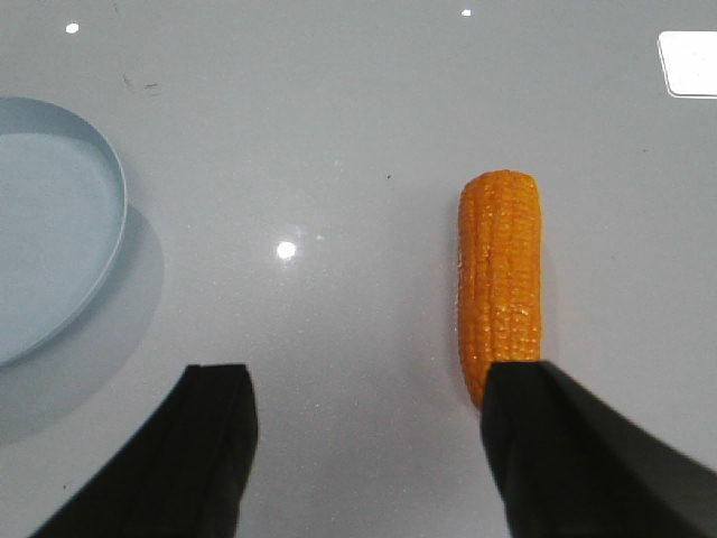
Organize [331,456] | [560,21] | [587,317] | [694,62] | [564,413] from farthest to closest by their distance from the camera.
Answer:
[560,21]
[694,62]
[587,317]
[331,456]
[564,413]

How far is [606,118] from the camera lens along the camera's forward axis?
0.37 m

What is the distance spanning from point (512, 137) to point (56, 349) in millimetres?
309

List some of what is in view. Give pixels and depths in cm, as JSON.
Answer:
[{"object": "corn", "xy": [501, 284], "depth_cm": 27.2}]

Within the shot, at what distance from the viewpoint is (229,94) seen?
409 mm

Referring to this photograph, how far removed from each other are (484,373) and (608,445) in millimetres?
179

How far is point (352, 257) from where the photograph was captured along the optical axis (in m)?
0.33

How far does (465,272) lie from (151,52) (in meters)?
0.32

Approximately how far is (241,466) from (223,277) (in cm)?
24.0

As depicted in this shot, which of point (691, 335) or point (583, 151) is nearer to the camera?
point (691, 335)

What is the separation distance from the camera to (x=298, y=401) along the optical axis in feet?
0.96

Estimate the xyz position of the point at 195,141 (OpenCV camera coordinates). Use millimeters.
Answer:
(-112, -80, 388)

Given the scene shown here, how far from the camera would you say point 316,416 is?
0.29 metres

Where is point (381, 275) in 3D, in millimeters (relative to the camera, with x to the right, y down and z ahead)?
(16, 11, 325)

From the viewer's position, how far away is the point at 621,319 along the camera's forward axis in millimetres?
301

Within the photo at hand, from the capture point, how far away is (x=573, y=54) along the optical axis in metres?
0.40

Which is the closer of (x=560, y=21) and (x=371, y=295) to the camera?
(x=371, y=295)

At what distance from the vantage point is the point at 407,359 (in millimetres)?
299
